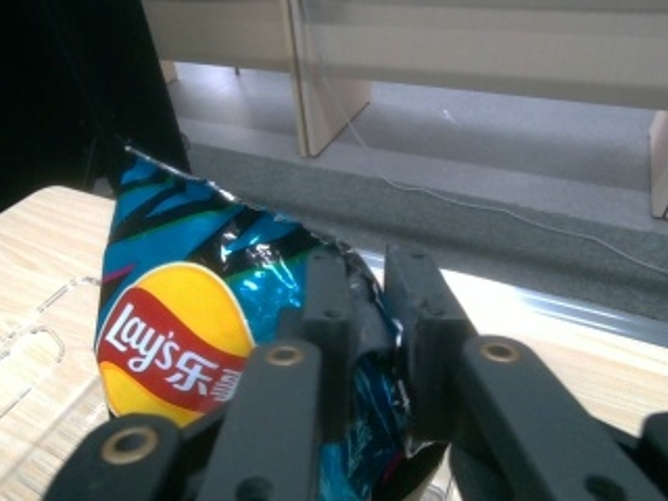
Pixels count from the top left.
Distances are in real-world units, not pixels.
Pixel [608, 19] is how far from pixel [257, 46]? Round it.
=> 102cm.
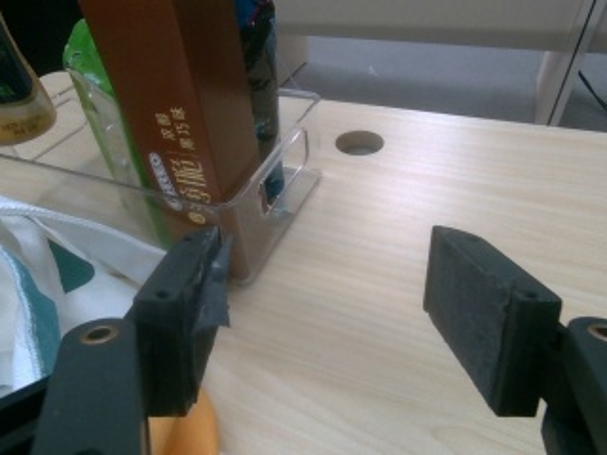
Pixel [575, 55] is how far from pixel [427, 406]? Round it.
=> 147cm.
